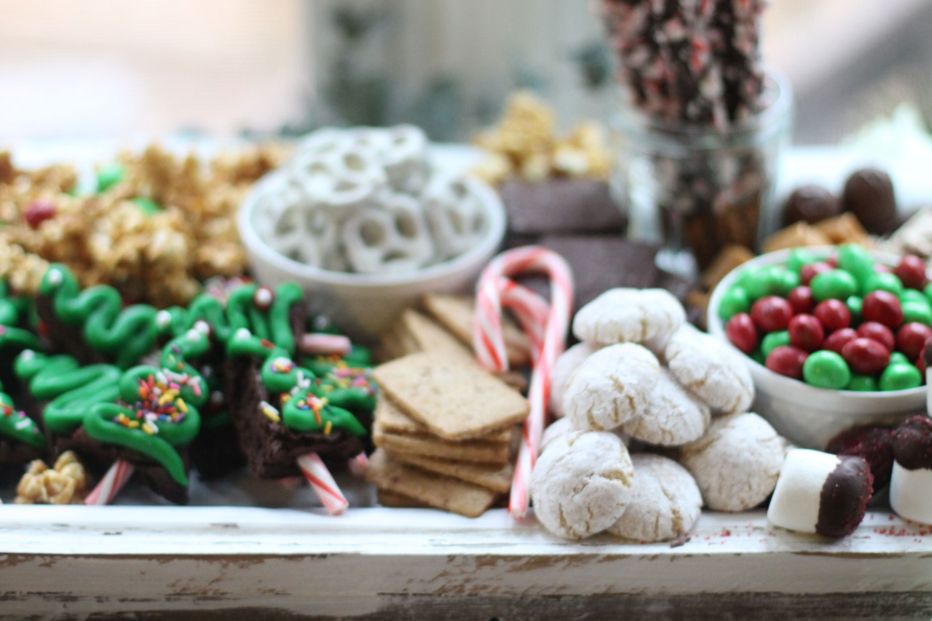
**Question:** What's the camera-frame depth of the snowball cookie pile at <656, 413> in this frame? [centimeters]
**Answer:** The depth is 55.2 cm.

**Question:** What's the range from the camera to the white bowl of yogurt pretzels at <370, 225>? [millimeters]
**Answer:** The camera is 670 mm from the white bowl of yogurt pretzels at <370, 225>.

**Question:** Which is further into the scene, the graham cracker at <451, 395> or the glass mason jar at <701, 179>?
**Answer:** I'd go with the glass mason jar.

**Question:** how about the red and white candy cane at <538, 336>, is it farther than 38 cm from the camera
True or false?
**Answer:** True

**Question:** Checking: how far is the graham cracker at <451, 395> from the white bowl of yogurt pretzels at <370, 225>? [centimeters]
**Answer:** I'd say 12.9 cm.

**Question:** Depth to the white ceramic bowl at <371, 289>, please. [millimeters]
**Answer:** That's 651 mm.

